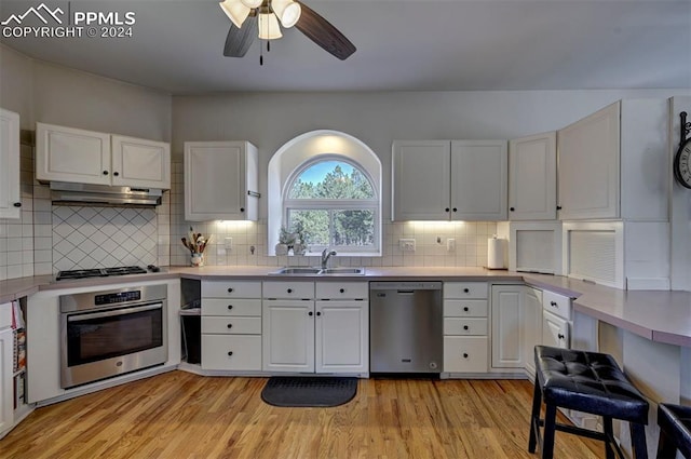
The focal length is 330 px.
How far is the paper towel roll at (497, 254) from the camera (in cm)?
304.7
